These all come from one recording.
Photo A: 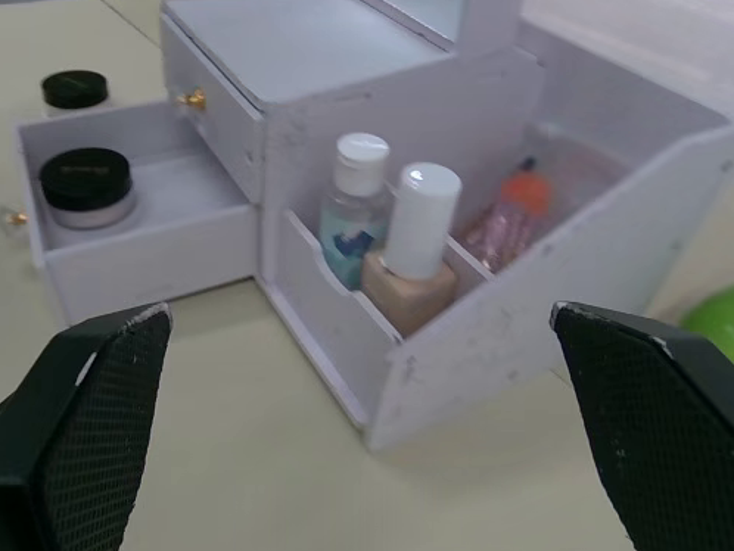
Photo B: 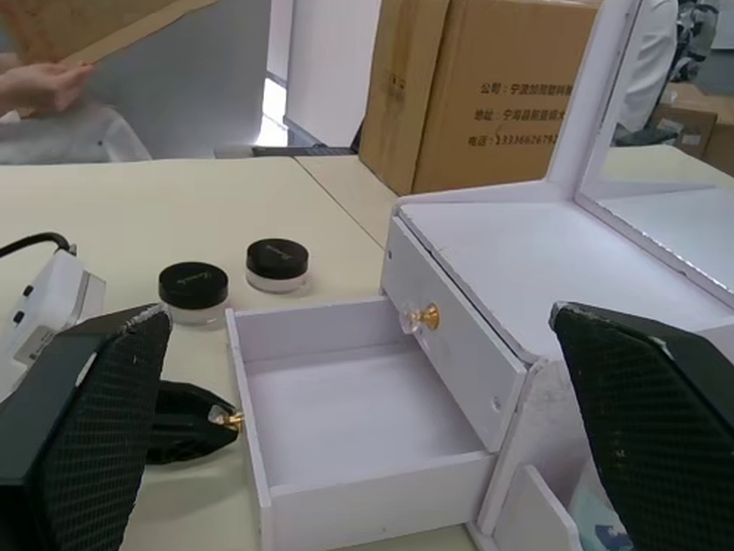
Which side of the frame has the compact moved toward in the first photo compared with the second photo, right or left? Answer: left
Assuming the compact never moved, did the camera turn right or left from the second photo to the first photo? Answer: right
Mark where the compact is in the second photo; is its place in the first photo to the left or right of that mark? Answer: left
